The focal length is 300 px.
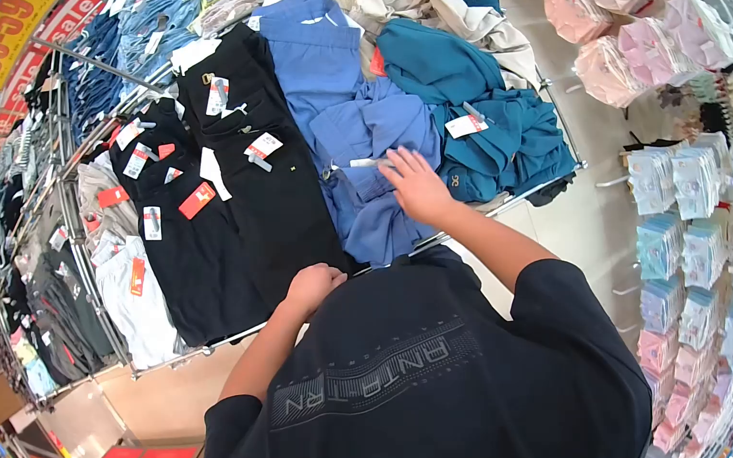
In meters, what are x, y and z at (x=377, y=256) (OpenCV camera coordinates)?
(0.024, 0.061, 0.663)

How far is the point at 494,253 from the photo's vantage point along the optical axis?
448 millimetres

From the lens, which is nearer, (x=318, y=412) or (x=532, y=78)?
(x=318, y=412)

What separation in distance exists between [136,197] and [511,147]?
919 mm

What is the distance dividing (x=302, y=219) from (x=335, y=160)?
14.9 cm

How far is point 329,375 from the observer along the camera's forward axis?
257mm

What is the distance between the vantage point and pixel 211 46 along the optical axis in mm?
542

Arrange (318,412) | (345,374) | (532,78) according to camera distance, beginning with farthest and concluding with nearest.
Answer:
(532,78) → (345,374) → (318,412)

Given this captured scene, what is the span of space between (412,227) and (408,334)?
399mm

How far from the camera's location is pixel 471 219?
0.468 m

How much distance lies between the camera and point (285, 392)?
0.840 feet

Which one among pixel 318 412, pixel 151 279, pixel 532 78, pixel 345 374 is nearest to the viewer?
pixel 318 412

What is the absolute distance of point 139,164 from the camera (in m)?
0.577

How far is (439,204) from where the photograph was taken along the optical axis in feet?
1.615

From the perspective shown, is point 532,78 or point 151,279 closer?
point 532,78

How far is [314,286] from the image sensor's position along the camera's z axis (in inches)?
20.90

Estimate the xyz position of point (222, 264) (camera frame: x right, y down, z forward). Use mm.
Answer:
(-354, 84, 662)

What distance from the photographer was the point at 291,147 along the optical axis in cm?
62.6

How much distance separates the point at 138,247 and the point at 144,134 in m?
0.311

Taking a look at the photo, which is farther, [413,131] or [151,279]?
[151,279]

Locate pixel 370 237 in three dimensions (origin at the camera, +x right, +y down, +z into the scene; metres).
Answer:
(0.009, 0.019, 0.657)

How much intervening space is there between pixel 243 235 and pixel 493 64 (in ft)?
2.288

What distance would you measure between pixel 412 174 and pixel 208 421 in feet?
1.798
